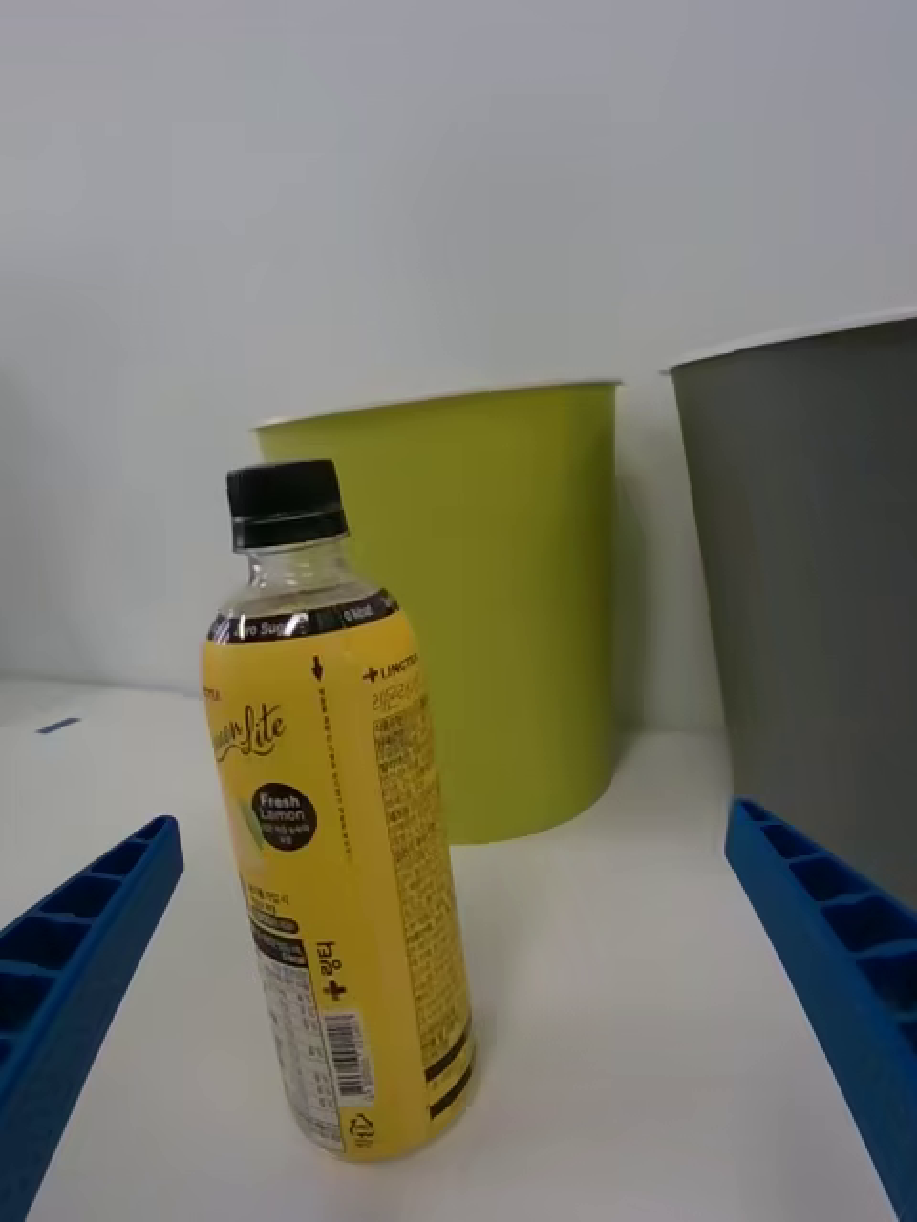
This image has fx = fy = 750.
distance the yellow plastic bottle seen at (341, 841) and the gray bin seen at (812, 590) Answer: 19.2 cm
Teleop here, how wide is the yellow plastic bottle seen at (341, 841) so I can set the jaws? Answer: 6.0 cm
